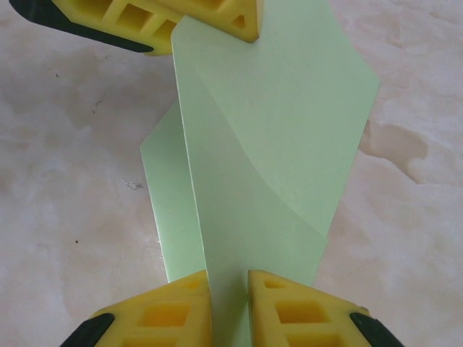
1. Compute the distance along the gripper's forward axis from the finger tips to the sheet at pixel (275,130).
4.0 centimeters
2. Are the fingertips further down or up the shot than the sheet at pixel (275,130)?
down
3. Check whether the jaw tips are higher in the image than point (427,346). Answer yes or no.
yes
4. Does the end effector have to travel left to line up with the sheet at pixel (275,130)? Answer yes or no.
no
